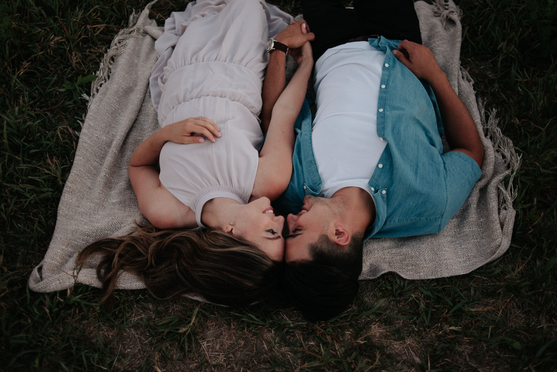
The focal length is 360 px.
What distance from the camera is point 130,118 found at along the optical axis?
325 centimetres

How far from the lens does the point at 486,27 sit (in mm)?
3486

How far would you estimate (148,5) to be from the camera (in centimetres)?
368

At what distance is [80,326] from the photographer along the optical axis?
97.6 inches

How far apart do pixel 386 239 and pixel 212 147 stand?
1.55 meters

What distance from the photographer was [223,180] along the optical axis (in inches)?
99.1

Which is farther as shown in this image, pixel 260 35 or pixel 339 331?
pixel 260 35

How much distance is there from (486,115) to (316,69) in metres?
1.60

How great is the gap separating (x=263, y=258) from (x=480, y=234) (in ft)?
5.83

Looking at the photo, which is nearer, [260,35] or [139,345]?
[139,345]

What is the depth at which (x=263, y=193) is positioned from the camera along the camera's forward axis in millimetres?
2580

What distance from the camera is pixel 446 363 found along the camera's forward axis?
242 cm

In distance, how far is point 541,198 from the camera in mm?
2855

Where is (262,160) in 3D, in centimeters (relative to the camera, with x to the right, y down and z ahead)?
(-11, -18, 255)

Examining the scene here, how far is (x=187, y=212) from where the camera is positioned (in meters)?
2.62

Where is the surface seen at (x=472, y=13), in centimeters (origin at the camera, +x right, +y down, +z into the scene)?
(192, -171, 356)

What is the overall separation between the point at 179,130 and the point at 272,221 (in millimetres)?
907

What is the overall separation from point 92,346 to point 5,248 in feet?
3.20

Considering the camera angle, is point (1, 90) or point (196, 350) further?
point (1, 90)

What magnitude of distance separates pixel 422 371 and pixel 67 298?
2.49 m

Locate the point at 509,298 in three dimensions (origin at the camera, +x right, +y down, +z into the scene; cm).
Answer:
(166, 81, 258)
